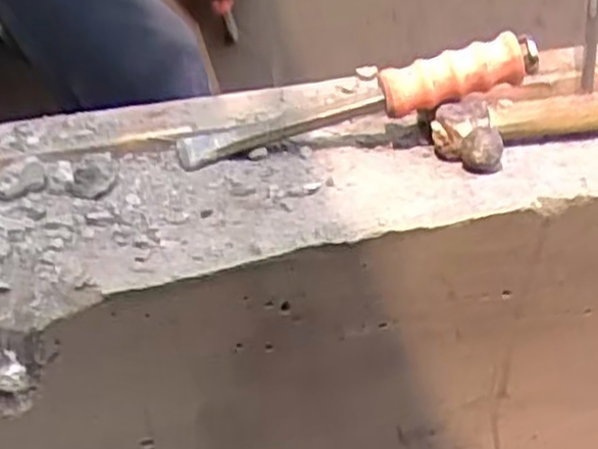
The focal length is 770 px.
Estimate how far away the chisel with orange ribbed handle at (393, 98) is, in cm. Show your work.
Edge pixels: (179, 163), (538, 49)
Physical size: about 24.1 cm
Apparent size = sqrt((538 - 179)^2 + (163 - 49)^2) = 377 px
Distance from the camera = focal length * physical size / apparent size = 770 * 24.1 / 377 = 49.2 cm
